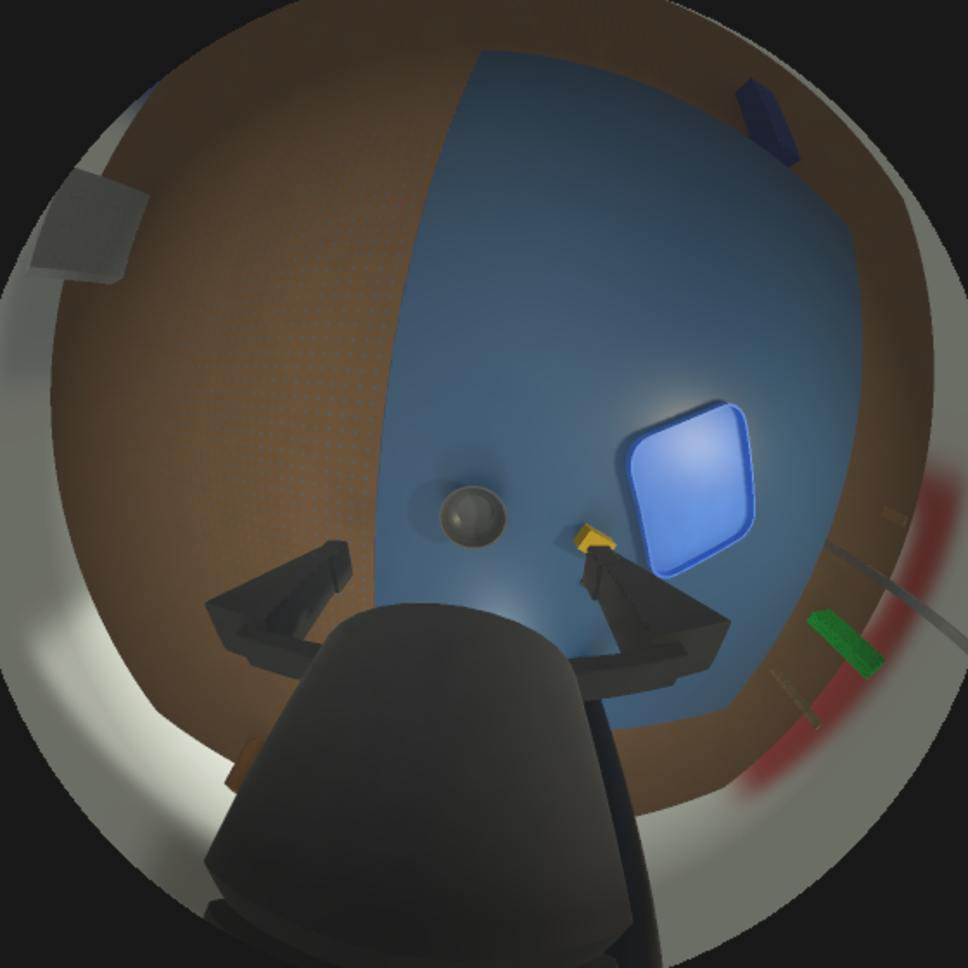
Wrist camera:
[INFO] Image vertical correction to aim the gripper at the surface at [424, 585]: down
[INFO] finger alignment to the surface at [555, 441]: 10.0 centimeters right / 1.1 centimeters up
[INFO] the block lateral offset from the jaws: 15.8 centimeters right
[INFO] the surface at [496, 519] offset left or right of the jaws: 2.0 centimeters right
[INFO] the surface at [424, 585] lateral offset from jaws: 9.4 centimeters left
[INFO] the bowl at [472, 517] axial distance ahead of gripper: 31.3 centimeters
